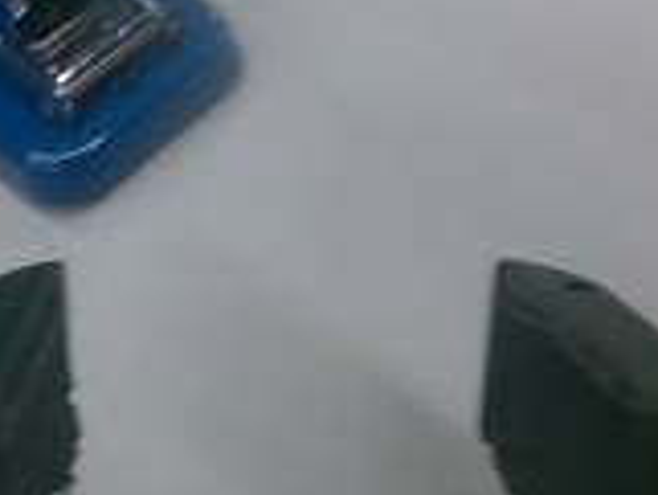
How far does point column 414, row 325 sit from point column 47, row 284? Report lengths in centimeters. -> 7 cm
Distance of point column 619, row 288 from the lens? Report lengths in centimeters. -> 14 cm
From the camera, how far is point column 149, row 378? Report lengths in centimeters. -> 14 cm
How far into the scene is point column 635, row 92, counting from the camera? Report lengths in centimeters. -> 16 cm
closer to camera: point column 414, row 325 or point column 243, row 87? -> point column 414, row 325
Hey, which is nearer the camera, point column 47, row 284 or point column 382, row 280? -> point column 47, row 284
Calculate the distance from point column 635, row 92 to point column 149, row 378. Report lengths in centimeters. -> 10 cm
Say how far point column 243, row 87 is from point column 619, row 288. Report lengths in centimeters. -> 7 cm
